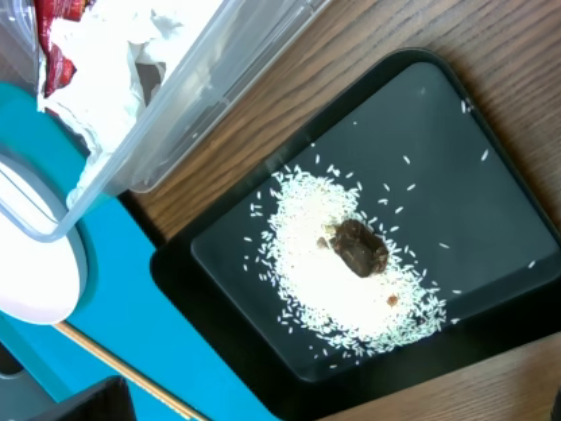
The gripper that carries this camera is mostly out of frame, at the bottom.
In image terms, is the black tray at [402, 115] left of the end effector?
No

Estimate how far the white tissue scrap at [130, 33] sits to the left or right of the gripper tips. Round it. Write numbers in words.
Five inches to the left

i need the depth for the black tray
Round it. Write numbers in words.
Eleven inches

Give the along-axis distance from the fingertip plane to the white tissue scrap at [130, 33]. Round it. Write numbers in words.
Eight inches

